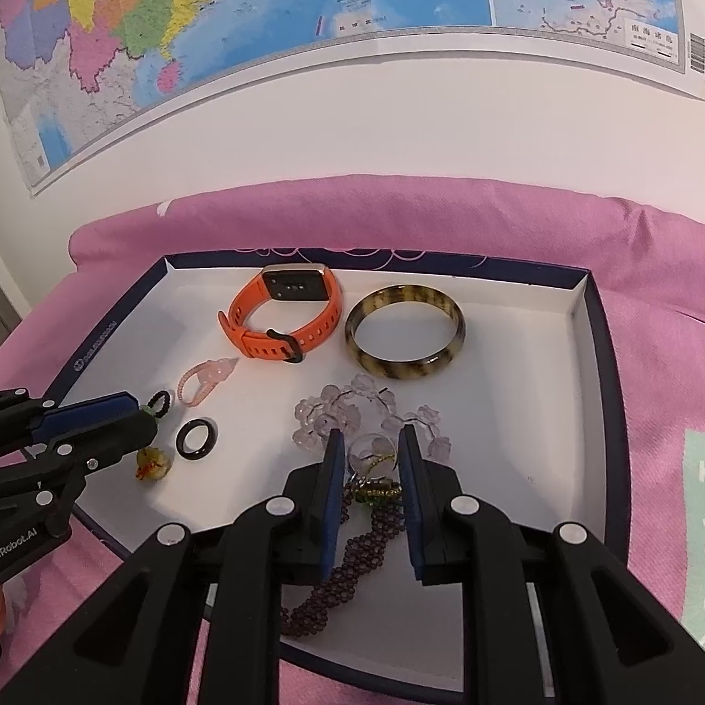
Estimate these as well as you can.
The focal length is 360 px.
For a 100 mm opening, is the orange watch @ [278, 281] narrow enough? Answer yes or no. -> yes
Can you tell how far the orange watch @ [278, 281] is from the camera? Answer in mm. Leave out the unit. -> 209
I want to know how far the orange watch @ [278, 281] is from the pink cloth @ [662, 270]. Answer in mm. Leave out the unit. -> 267
